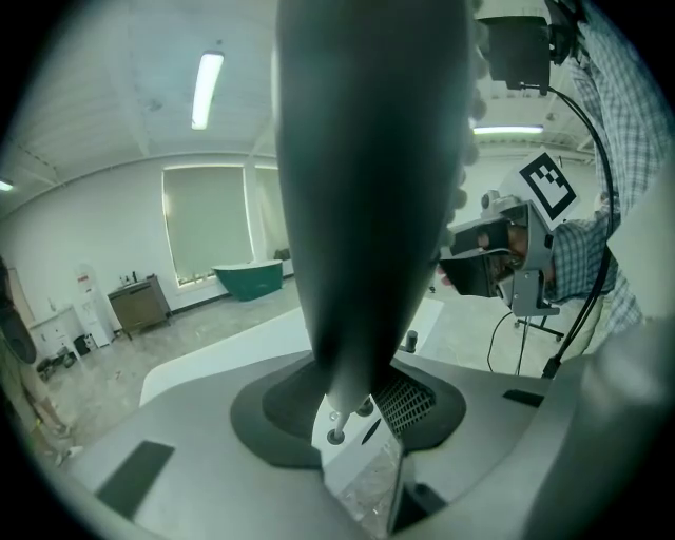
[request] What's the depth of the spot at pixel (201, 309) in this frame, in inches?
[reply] It's about 90.9 inches away.
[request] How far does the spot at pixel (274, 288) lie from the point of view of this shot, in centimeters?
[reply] The camera is 296.4 centimeters from the spot at pixel (274, 288).
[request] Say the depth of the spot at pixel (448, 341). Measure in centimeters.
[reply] Roughly 124.4 centimeters from the viewpoint.
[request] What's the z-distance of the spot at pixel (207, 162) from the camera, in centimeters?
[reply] Approximately 220.8 centimeters.
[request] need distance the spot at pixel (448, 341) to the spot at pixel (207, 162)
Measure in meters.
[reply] Roughly 4.604 meters.
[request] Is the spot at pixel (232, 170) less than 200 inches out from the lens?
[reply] Yes.
